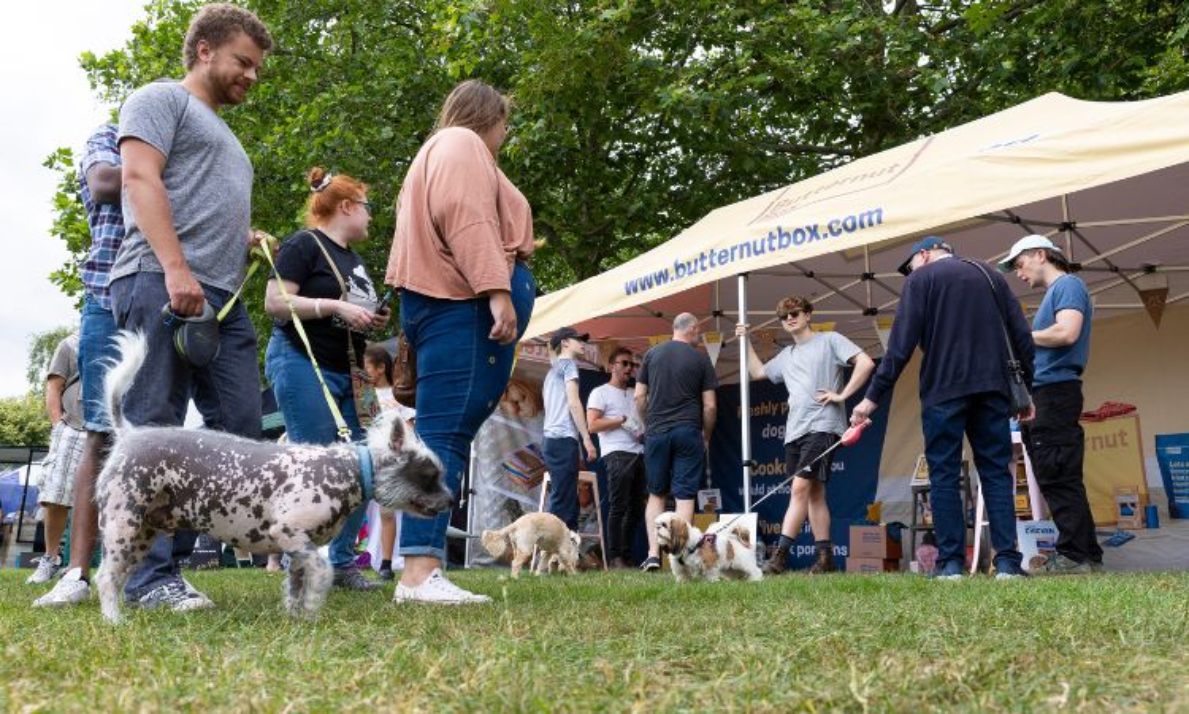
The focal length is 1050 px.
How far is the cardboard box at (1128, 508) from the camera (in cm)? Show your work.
Edges: (1130, 486), (1130, 530)
True size ≈ 32.3 cm
Size in pixels = 530 - 486 = 44 px
Distance = focal length * true size / size in pixels = 1050 * 32.3 / 44 = 770.8 cm
